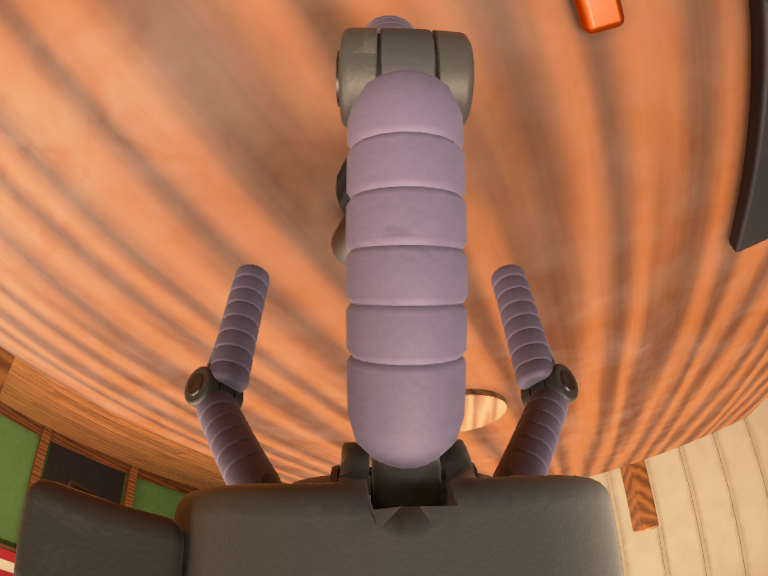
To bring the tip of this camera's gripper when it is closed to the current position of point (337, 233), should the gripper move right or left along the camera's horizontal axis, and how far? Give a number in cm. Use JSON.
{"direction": "left", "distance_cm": 1.9}

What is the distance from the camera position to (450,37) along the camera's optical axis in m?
0.041

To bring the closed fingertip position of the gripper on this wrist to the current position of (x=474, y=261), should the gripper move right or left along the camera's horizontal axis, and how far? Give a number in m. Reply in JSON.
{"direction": "right", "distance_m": 0.048}

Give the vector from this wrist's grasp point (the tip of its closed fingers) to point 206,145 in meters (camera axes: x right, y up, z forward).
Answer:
(-0.074, 0.035, 0.017)

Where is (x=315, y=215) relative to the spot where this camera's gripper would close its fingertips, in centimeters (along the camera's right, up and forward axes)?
(-3.1, 0.9, 5.0)

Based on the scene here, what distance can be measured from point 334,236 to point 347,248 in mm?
12

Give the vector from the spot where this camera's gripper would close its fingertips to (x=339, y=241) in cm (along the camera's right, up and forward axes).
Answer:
(-1.8, -0.5, 3.6)

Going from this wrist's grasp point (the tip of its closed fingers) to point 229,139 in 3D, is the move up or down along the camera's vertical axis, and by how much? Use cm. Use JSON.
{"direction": "up", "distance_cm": 3.6}

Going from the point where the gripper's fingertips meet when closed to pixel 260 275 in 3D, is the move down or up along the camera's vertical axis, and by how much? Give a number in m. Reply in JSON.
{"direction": "down", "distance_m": 0.020}

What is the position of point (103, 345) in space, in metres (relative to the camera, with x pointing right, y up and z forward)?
(-0.231, -0.047, 0.267)

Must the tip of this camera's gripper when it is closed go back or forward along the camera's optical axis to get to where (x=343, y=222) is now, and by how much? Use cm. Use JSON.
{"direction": "forward", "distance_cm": 3.2}

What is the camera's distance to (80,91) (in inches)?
4.59

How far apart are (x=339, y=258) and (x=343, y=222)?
0.058ft

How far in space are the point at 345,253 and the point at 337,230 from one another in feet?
0.036

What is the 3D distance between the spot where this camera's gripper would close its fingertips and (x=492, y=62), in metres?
0.070

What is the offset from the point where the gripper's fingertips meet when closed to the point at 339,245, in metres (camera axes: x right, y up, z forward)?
(-0.019, -0.006, 0.037)

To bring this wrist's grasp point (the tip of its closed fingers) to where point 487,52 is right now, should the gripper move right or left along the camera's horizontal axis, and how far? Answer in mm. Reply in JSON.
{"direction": "right", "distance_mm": 37}

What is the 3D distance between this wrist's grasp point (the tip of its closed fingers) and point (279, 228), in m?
0.074

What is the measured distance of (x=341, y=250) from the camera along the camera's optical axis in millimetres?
167

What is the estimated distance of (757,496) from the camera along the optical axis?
2.315 metres
